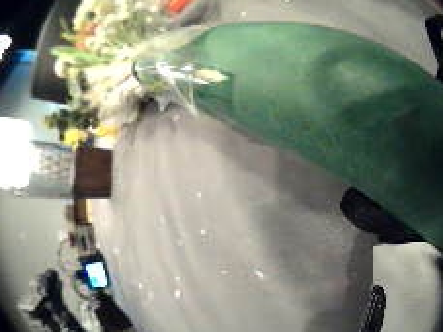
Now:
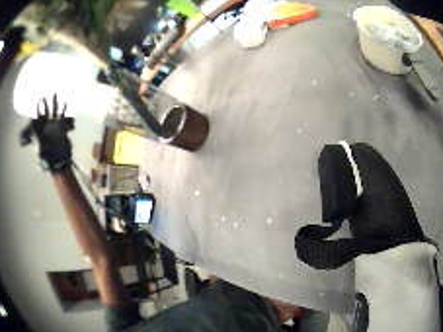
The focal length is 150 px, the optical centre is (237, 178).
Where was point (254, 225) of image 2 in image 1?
[165, 301]
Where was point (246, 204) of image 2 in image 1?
[148, 265]
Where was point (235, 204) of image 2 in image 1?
[140, 265]
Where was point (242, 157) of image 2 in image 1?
[132, 189]
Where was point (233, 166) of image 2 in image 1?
[127, 207]
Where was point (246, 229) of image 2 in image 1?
[161, 306]
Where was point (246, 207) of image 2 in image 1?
[150, 272]
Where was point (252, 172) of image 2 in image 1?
[141, 211]
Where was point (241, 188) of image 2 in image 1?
[138, 240]
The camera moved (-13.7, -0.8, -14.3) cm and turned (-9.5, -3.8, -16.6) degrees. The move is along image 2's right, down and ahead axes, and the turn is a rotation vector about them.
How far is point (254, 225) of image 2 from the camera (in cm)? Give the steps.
Match in image 1: (165, 301)
Lens distortion: too large to triangulate
Depth ≈ 29.4 cm
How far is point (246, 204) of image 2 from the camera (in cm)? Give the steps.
Match in image 1: (148, 265)
Lens distortion: too large to triangulate
Depth ≈ 31.0 cm
